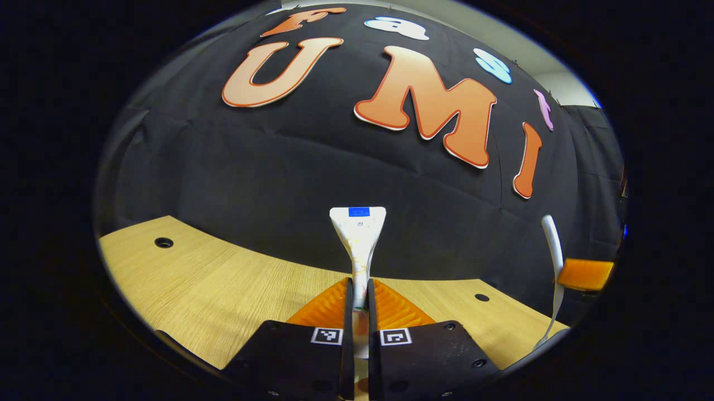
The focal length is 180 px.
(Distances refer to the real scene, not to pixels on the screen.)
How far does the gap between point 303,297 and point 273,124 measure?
424 mm

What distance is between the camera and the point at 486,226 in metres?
0.460

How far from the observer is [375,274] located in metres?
0.442

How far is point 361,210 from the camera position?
16.0 cm

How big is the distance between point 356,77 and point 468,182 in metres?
0.426

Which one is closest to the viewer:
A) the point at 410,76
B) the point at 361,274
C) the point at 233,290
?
the point at 361,274

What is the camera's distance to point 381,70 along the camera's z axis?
32.6cm

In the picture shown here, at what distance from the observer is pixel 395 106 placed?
1.150 ft

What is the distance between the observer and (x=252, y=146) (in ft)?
1.115

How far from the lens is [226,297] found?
0.207m

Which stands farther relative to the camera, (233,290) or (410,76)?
(410,76)

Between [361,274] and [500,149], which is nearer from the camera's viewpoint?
[361,274]

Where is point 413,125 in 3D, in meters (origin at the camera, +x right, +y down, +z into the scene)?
(0.133, -0.210, 0.369)

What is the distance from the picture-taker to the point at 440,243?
446mm

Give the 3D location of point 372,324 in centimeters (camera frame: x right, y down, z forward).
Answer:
(0.8, 7.2, 7.3)

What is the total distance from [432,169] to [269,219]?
16.33 inches

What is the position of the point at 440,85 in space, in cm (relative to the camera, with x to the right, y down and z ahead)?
(23.1, -36.9, 34.5)

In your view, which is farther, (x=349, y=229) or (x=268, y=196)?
(x=268, y=196)

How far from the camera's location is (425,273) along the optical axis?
18.28 inches

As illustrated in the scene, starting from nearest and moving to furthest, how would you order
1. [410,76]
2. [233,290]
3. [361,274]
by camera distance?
[361,274]
[233,290]
[410,76]

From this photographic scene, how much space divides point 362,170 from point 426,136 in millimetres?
185

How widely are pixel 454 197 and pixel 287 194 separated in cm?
41.7

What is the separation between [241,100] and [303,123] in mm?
200
